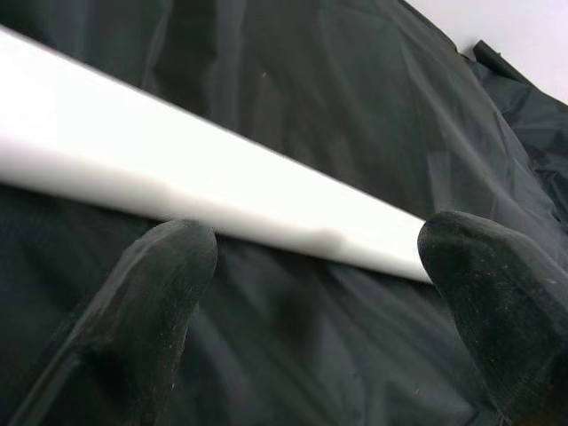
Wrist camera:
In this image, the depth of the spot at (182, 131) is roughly 11.8 centimetres.
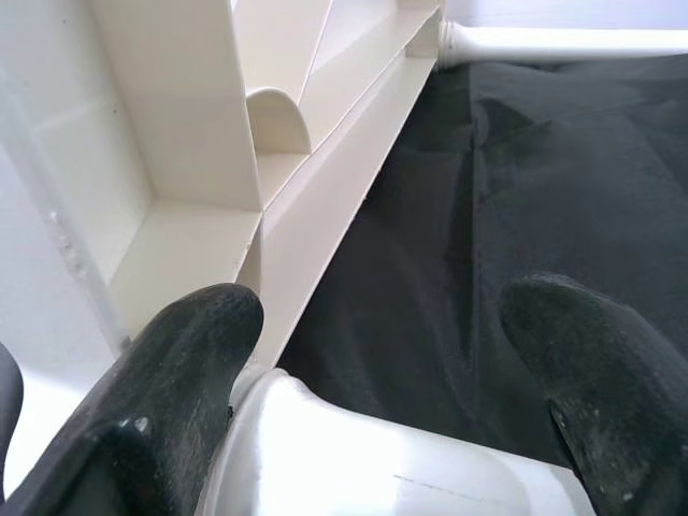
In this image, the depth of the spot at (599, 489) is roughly 6.8 centimetres.
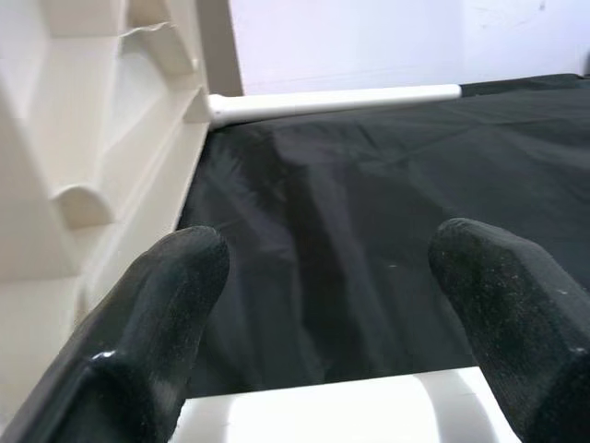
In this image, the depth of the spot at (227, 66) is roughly 61.1 centimetres.
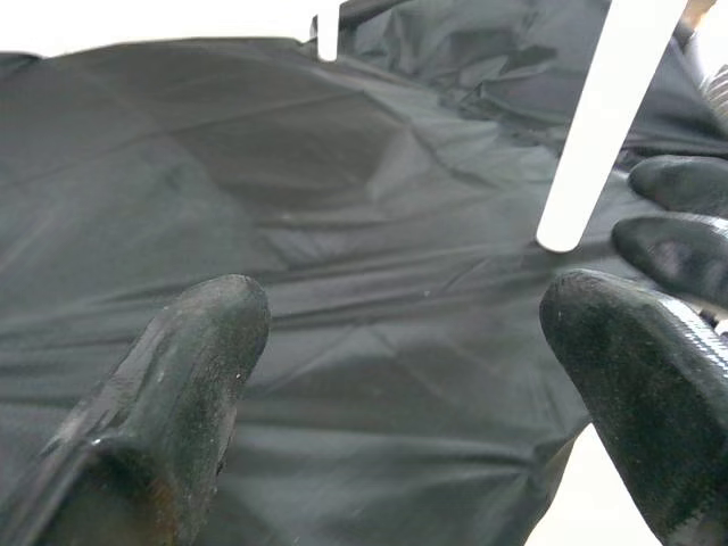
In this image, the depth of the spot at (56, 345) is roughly 19.8 centimetres.
